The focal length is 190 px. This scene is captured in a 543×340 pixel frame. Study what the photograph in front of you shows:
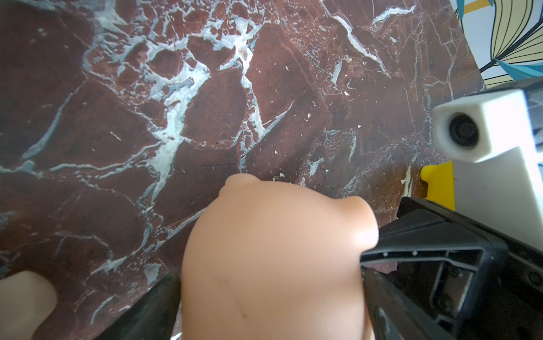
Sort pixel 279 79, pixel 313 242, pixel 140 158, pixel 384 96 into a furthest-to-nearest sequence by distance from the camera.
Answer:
pixel 384 96 → pixel 279 79 → pixel 140 158 → pixel 313 242

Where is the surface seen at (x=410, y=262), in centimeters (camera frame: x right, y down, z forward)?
(9.8, 6.1, 13.2)

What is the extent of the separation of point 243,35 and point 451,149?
0.615ft

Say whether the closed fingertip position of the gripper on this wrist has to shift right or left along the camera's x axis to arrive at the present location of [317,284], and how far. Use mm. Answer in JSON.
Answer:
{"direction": "right", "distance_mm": 19}

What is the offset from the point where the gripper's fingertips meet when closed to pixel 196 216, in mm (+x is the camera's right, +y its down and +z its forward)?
(-60, -15, 57)

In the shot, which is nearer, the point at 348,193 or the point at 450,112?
the point at 450,112

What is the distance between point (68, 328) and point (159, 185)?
94mm

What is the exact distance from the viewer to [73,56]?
129 mm

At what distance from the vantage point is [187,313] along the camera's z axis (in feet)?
0.27

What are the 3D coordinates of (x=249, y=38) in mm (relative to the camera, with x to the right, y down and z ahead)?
(-21, -118, 185)

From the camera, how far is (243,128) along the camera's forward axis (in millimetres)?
175

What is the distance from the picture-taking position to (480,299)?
0.11 meters

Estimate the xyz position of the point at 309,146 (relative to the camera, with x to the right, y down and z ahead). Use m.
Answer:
(0.042, -0.023, 0.204)

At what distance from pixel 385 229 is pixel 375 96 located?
0.19m

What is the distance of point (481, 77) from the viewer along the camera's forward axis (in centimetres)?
39.7

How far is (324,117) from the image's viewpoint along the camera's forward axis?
21.5 centimetres

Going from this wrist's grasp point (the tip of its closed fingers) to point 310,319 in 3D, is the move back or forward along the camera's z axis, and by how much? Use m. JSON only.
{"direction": "back", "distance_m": 0.022}

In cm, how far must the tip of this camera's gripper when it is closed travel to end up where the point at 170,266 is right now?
9.0

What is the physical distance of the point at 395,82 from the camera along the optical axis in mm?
275

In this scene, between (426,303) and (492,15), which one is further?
(492,15)

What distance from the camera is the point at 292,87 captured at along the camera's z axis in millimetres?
201

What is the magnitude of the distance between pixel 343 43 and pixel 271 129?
152 mm

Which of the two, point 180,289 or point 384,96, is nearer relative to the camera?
point 180,289

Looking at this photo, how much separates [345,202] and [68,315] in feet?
0.59

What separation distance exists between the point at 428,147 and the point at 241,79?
30.2cm

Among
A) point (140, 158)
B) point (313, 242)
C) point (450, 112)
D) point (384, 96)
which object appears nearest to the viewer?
point (313, 242)

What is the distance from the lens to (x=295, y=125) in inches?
7.80
